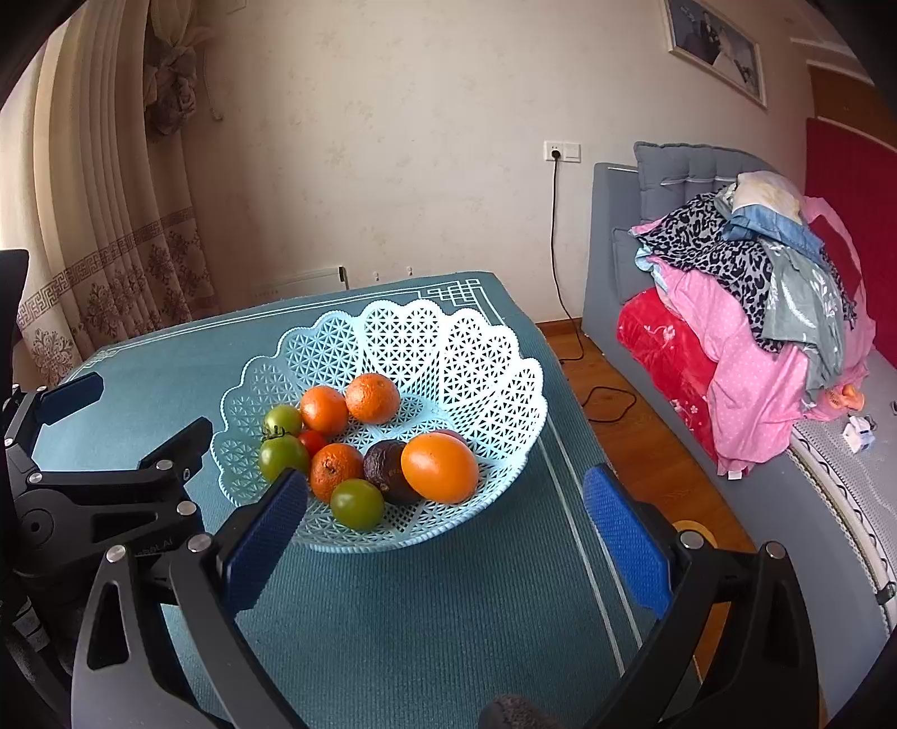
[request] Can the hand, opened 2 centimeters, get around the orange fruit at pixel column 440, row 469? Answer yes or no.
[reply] No
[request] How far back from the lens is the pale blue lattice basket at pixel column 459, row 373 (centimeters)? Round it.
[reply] 28 centimeters, roughly.
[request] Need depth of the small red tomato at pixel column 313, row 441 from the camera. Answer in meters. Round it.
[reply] That's 0.22 meters.
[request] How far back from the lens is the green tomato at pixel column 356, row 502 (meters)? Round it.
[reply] Roughly 0.17 meters.
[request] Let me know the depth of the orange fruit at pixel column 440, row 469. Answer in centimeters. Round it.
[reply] Its depth is about 17 centimeters.
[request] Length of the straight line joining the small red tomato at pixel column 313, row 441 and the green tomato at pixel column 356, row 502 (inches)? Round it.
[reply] Somewhere around 3 inches.
